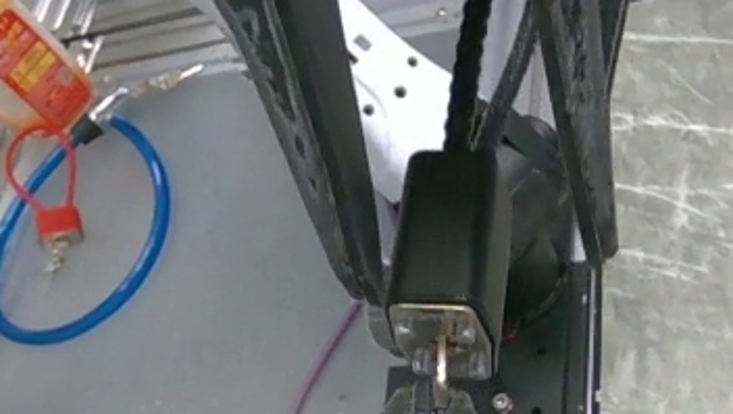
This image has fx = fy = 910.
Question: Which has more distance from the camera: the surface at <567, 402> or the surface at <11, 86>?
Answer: That would be the surface at <11, 86>.

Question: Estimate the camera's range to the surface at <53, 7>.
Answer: Roughly 104.0 centimeters.

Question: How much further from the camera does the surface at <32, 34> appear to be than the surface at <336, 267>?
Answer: Close to 68.4 centimeters.

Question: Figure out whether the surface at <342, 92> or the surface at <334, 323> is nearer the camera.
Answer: Closer: the surface at <342, 92>

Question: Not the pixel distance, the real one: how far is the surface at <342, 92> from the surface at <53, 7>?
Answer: Estimated: 97.4 centimeters.

